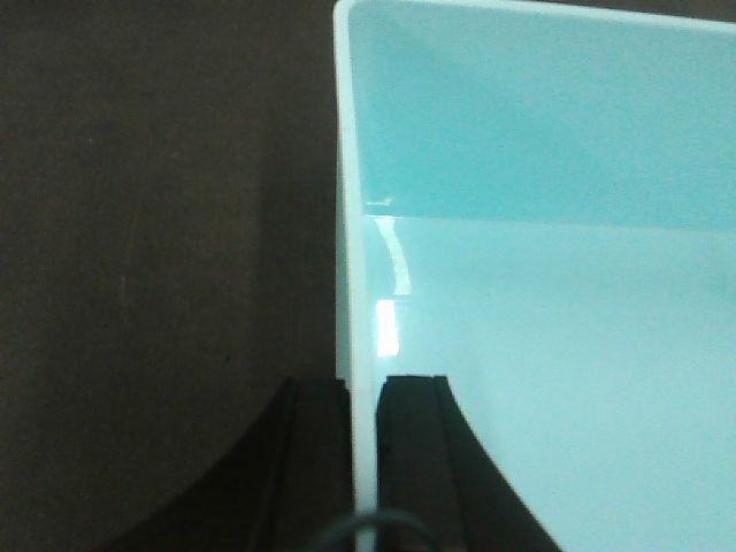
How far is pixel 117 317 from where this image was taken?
1.034 feet

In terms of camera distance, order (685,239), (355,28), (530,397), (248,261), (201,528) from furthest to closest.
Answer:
(248,261), (685,239), (530,397), (355,28), (201,528)

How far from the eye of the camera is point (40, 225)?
340 millimetres

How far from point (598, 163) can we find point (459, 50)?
7.7 centimetres

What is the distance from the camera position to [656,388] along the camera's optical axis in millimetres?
227

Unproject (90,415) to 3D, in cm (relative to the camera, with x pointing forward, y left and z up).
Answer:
(28.8, 13.1, -8.3)

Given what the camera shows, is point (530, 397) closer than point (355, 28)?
No

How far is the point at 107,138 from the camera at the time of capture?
0.378m

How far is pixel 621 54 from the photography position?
19.6cm

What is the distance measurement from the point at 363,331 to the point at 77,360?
24.0 centimetres

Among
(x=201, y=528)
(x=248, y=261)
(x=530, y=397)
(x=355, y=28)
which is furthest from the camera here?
(x=248, y=261)

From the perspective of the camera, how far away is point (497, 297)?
9.25 inches

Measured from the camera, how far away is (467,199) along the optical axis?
0.242 m

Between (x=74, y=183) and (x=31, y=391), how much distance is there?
0.432ft

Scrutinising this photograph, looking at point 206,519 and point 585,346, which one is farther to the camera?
point 585,346

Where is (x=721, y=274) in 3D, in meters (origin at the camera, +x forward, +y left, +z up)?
(0.254, -0.164, -0.010)

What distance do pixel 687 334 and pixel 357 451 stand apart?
20.5 cm

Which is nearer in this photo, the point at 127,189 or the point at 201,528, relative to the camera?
the point at 201,528

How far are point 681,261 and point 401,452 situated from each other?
0.716ft

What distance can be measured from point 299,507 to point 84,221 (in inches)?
12.30

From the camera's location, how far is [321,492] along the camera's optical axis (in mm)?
80

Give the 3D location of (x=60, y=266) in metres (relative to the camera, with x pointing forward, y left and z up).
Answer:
(0.328, 0.167, -0.008)

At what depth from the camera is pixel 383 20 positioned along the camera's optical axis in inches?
7.11
